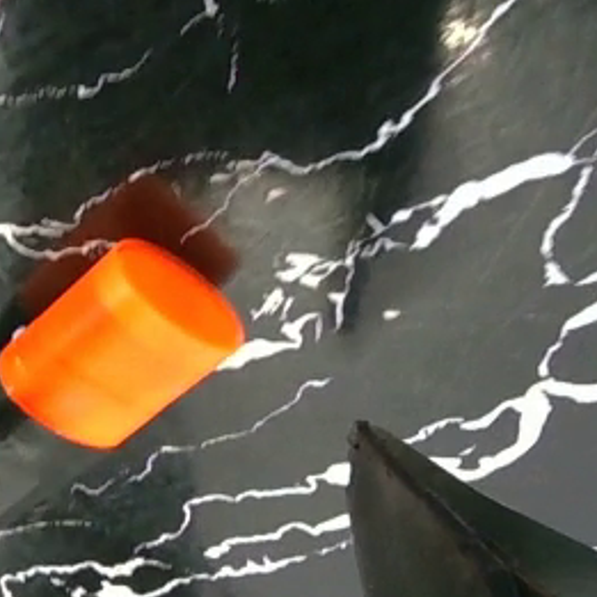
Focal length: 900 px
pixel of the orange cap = <117, 344>
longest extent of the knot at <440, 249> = knot not found
